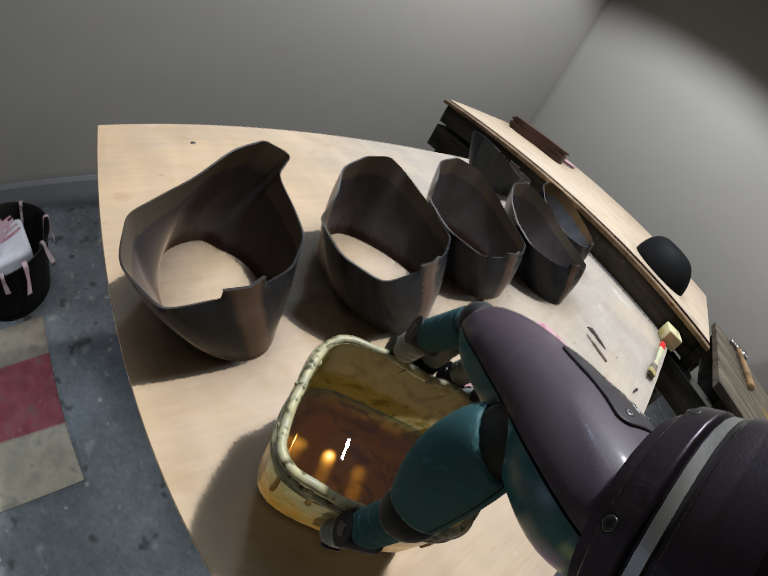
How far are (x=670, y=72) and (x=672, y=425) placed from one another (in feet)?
7.500

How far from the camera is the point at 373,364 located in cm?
20.4

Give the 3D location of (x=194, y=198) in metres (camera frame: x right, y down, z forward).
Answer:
(-0.145, -0.069, 0.257)

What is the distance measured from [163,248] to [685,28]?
2.440 m

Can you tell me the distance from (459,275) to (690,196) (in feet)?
6.133

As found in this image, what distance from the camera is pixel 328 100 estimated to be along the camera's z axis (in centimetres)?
124.9

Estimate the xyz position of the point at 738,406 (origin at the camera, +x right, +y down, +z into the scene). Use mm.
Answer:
(800, 267, 544)

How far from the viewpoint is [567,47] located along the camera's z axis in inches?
64.98

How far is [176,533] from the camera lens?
1.687ft

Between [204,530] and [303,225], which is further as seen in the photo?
[303,225]

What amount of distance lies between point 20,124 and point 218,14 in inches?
26.06

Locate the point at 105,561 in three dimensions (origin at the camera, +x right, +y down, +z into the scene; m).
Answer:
(-0.494, 0.485, 0.404)

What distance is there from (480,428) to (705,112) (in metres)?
2.212

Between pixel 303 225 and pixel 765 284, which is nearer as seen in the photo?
pixel 303 225

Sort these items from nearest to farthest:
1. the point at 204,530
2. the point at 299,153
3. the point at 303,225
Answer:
the point at 204,530
the point at 303,225
the point at 299,153

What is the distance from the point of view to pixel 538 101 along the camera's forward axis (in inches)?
75.47

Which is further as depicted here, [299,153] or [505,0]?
[505,0]

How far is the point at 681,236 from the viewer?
1508mm

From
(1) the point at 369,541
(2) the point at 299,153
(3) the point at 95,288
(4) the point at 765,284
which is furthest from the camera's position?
(4) the point at 765,284

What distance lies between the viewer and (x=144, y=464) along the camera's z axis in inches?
22.65

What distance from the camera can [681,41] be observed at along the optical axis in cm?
123.8

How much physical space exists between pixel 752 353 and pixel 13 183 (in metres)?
3.153

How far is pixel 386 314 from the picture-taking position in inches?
11.81
